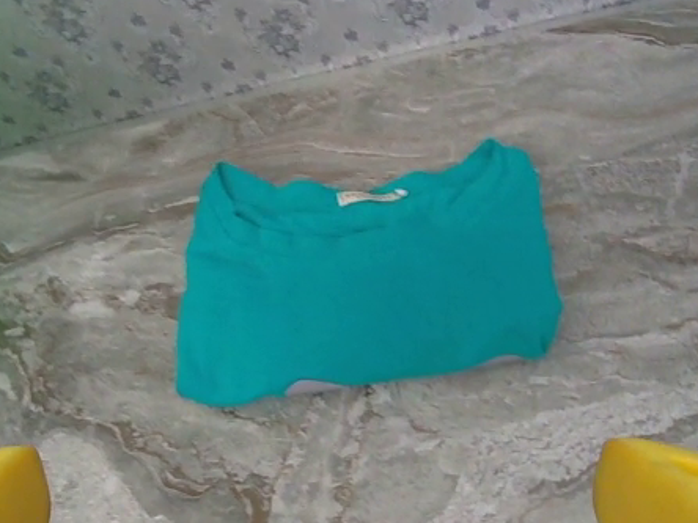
Query: Ranking the spot at pixel x=617, y=497 and the spot at pixel x=46, y=156 by distance from the camera, which comes out farther?
Result: The spot at pixel x=46, y=156 is further away.
Query: Which of these is closer to the viewer: the spot at pixel x=648, y=90 or the spot at pixel x=145, y=57?
Result: The spot at pixel x=648, y=90 is in front.
Query: I'd like to know the distance between the spot at pixel x=145, y=57 and the spot at pixel x=77, y=302. Roughly is fine.
Result: Roughly 234 mm.
Query: Judge whether the spot at pixel x=288, y=85 lies more than 370 mm away from the camera. Answer yes or no.
Result: Yes.
Query: So is the spot at pixel x=7, y=476 further from the camera than 100 mm, would you say? Answer yes or no.
Result: No.
Query: Kindly provide the distance between the spot at pixel x=617, y=497 and the spot at pixel x=7, y=476. Roughly is fine.
Result: Around 86 mm.
Query: What's the distance from my viewpoint to the spot at pixel x=77, y=302? Roughly is fine.
Result: It's roughly 449 mm from the lens.
